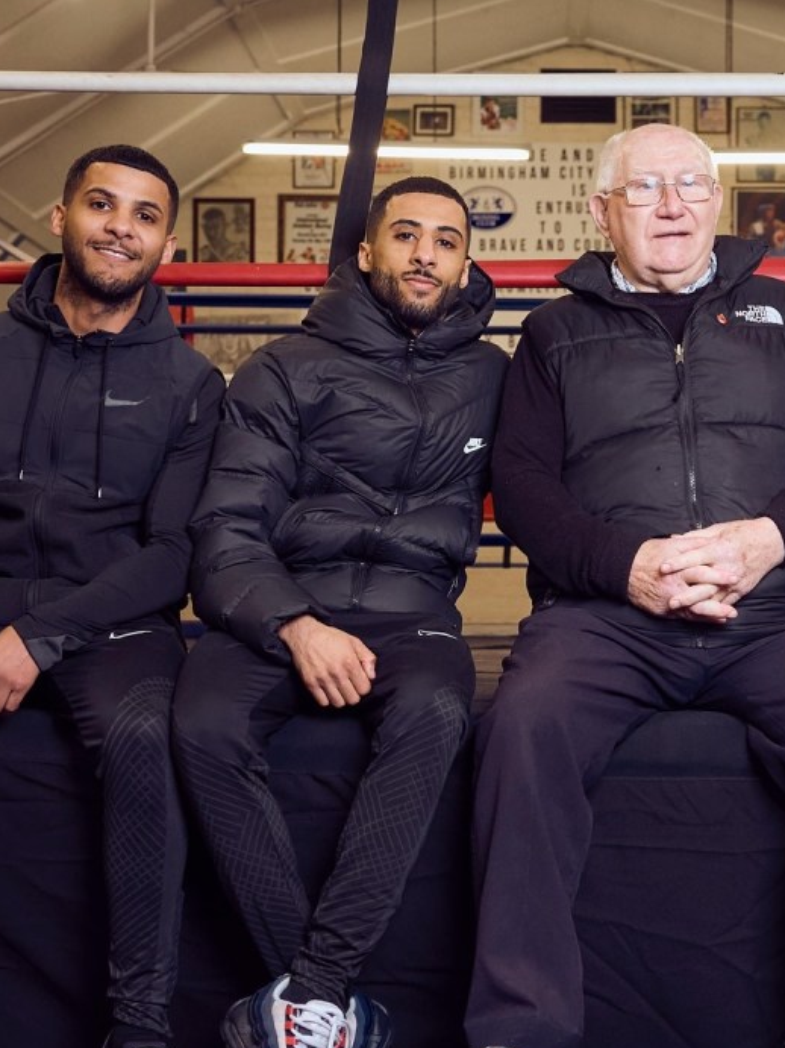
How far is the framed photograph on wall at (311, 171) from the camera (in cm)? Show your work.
Edge pixels: (292, 173), (335, 173)
Physical size ≈ 35.0 cm
Size in pixels = 335 − 292 = 43 px
Focal length ≈ 1380 px
Depth = focal length × physical size / size in pixels = 1380 × 35.0 / 43 = 1123.3 cm
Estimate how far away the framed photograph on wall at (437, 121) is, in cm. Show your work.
Edge pixels: (413, 121), (456, 121)
Physical size ≈ 33.9 cm
Size in pixels = 456 − 413 = 43 px
Depth = focal length × physical size / size in pixels = 1380 × 33.9 / 43 = 1088.0 cm
